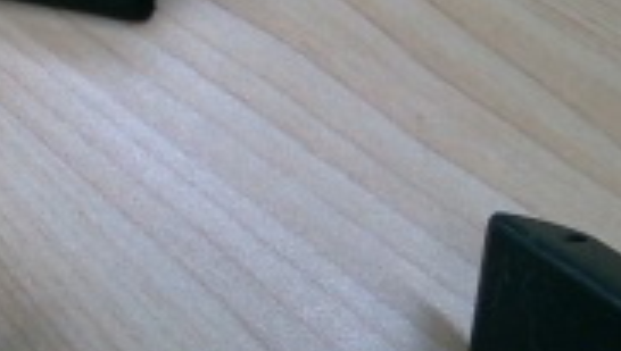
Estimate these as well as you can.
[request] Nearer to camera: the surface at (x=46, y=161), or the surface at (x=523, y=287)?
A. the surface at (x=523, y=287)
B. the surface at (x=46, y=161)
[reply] A. the surface at (x=523, y=287)
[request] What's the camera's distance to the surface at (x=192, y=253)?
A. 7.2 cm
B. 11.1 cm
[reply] B. 11.1 cm
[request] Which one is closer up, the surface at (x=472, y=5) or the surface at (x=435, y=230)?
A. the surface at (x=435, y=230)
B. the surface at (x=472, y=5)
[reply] A. the surface at (x=435, y=230)
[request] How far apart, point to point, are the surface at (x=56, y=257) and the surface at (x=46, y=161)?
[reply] 1.8 cm
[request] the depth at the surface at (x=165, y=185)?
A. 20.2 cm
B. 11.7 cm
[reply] B. 11.7 cm
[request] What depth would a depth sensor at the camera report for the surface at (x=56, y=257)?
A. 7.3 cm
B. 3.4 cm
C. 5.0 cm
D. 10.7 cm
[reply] D. 10.7 cm
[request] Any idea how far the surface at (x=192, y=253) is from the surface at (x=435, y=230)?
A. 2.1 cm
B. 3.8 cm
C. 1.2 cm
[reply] B. 3.8 cm
